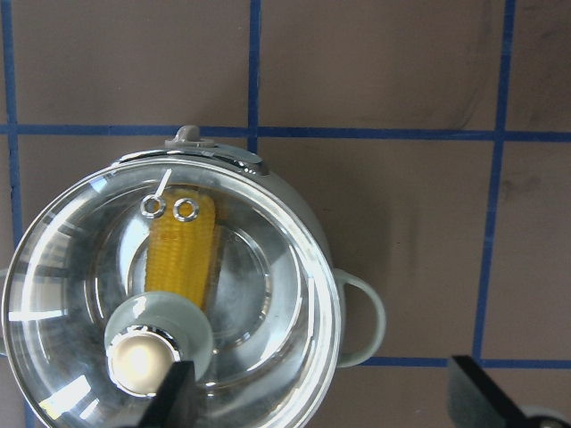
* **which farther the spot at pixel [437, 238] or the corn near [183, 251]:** The spot at pixel [437, 238].
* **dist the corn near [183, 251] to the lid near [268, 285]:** 9.6 centimeters.
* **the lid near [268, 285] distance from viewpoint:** 38.4 centimeters.
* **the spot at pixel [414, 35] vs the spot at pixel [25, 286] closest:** The spot at pixel [25, 286].
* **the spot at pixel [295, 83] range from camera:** 39.9 centimeters.
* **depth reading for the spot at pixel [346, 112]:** 40.3 centimeters.
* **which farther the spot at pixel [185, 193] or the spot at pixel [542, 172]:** The spot at pixel [542, 172].
